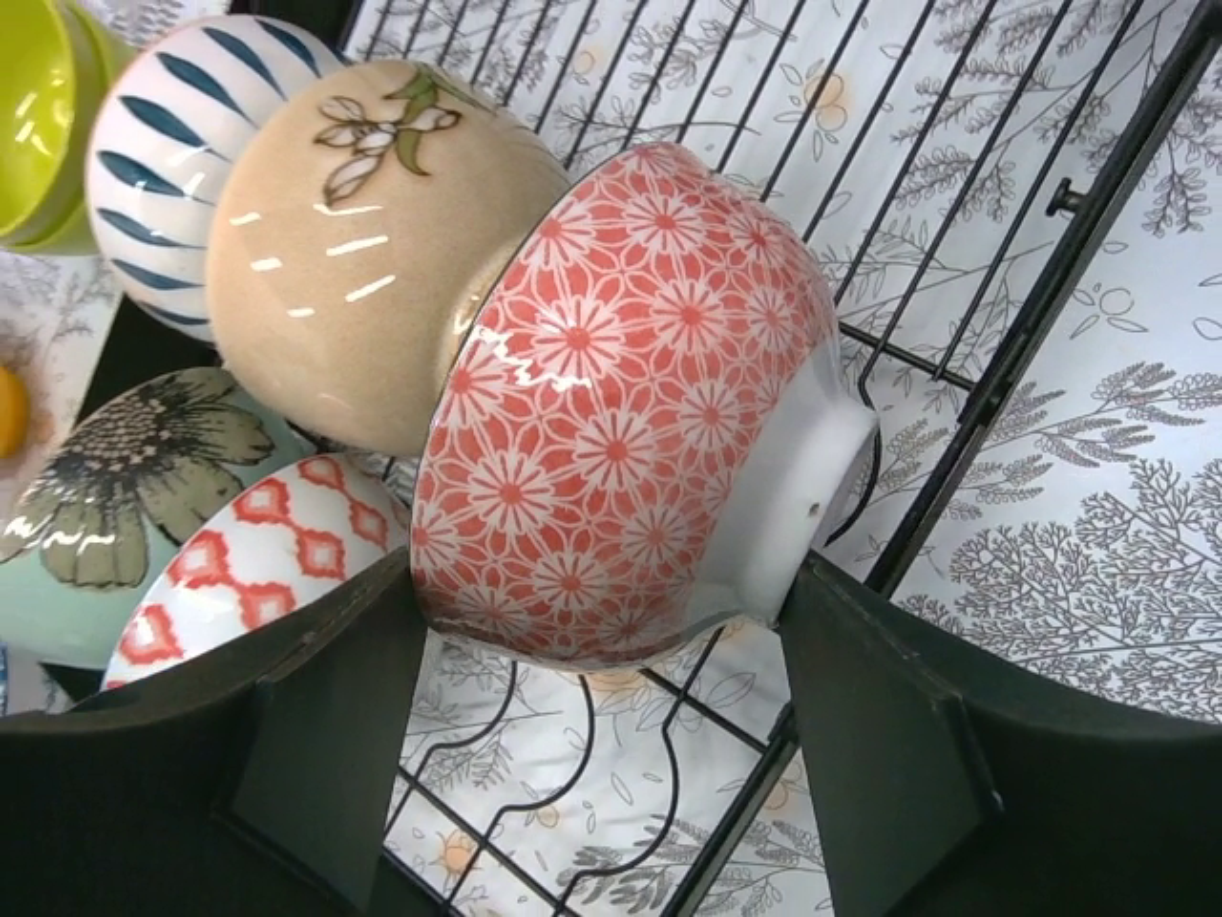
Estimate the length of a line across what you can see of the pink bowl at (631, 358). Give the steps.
Real span ≈ 4.9 cm
Opposite edges: (460, 352), (746, 458)
Apparent span = √((746 − 460)² + (458 − 352)²) = 305 px
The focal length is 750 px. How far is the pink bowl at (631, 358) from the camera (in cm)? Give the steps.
Depth = focal length × real span ÷ apparent span = 750 × 4.9 ÷ 305 = 12.0 cm
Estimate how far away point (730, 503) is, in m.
0.124
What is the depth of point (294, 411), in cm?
21.0
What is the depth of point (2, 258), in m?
0.437
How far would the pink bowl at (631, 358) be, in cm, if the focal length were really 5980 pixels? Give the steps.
Depth = focal length × real span ÷ apparent span = 5980 × 4.9 ÷ 305 = 96.1 cm
